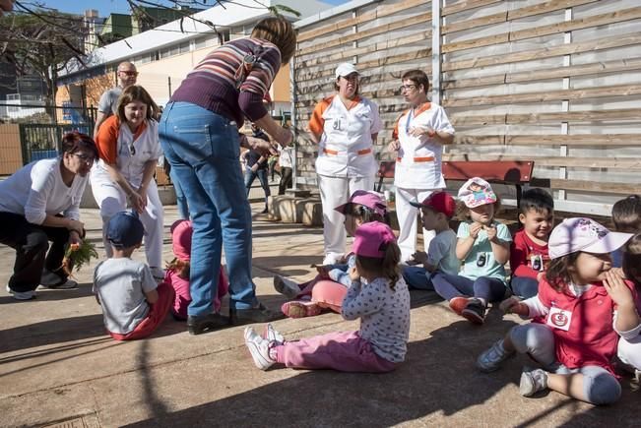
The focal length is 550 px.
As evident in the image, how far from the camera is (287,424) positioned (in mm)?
2242

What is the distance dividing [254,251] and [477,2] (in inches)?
151

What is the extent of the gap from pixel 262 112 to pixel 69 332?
1.90 metres

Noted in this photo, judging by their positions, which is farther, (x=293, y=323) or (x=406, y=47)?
(x=406, y=47)

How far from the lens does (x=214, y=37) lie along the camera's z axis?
101 feet

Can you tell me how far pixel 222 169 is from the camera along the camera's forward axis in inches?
126

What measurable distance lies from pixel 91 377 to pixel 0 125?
606 inches

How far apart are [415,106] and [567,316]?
115 inches

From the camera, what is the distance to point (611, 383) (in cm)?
236

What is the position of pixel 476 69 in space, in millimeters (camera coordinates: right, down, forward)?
(1850, -1722, 6488)

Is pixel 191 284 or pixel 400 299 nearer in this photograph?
pixel 400 299

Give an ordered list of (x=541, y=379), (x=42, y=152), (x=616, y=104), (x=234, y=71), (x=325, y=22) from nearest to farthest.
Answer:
(x=541, y=379) → (x=234, y=71) → (x=616, y=104) → (x=325, y=22) → (x=42, y=152)

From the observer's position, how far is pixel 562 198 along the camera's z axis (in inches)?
232

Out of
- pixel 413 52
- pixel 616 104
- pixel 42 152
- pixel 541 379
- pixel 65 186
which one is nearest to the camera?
pixel 541 379

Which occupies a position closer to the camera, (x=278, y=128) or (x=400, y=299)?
(x=400, y=299)

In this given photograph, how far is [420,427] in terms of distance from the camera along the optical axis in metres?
2.22

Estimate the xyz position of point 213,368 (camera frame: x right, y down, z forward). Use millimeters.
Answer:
(-554, 798, 2814)

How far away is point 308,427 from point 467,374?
936mm

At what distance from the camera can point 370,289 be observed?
2723 mm

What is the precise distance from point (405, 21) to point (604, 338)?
18.1ft

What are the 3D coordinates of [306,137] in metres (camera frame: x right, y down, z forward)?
(-0.23, -1.30, 9.24)

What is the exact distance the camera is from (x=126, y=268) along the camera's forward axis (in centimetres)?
326

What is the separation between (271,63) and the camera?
3.24 m
